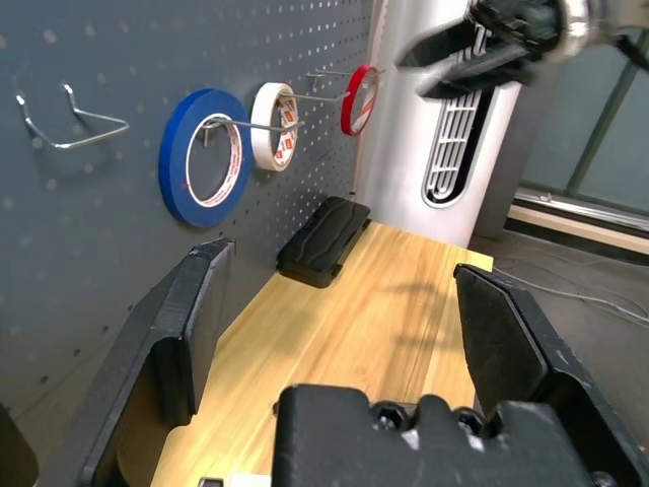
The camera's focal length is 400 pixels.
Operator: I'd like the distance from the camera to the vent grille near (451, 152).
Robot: The depth is 92.1 centimetres.
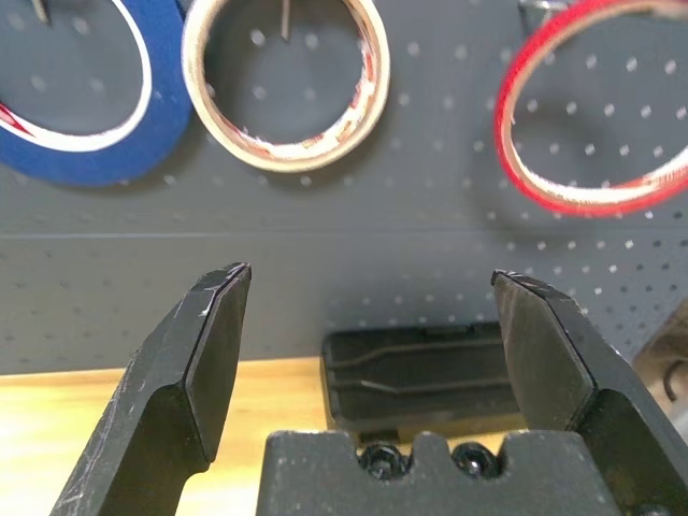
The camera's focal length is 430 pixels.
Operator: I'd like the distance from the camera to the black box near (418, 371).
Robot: The depth is 30.1 centimetres.
